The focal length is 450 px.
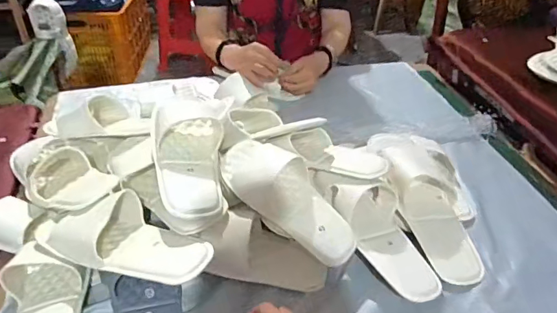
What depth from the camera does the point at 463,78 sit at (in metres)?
1.09

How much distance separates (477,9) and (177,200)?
3.568 feet

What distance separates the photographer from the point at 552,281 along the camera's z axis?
649 millimetres

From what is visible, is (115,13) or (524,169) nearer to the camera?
(524,169)

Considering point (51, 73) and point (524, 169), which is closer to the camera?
point (524, 169)

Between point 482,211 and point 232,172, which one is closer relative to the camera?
point 232,172

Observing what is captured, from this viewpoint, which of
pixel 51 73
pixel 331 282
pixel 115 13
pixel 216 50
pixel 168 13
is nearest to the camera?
pixel 331 282

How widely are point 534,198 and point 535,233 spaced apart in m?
0.10

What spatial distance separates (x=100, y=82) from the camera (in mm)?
2226

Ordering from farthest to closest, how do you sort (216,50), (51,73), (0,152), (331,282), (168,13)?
(168,13) → (51,73) → (216,50) → (0,152) → (331,282)

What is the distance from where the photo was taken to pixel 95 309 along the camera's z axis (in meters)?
0.59

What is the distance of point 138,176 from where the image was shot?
0.74 metres

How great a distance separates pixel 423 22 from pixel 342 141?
195.9 cm

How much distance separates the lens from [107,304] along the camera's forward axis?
0.59 m

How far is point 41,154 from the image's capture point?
81.8 centimetres

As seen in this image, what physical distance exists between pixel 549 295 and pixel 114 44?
2.10 meters

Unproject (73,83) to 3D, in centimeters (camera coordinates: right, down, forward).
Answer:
(-98.4, -35.2, 214.7)

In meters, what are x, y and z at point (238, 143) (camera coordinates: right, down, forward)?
(-0.065, -0.020, 0.716)

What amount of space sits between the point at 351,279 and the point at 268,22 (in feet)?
2.63

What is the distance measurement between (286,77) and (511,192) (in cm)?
51.1

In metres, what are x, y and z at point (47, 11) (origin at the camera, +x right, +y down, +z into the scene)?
(-0.689, -0.431, 1.337)

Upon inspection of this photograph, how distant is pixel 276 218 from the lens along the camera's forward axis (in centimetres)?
61.0

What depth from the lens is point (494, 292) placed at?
63.4 centimetres
